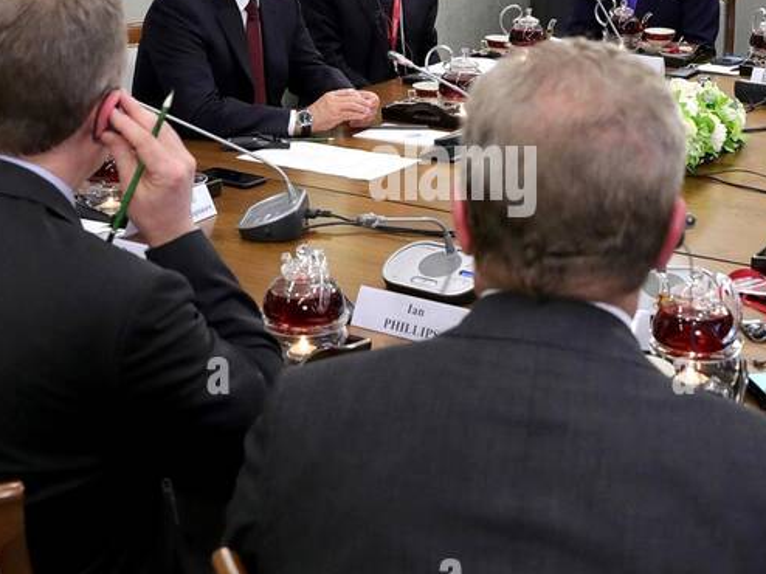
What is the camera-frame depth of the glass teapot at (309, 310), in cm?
190.2
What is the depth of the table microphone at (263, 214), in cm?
238.1
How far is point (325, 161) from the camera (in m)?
2.953
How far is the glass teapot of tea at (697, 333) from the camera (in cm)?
176.4
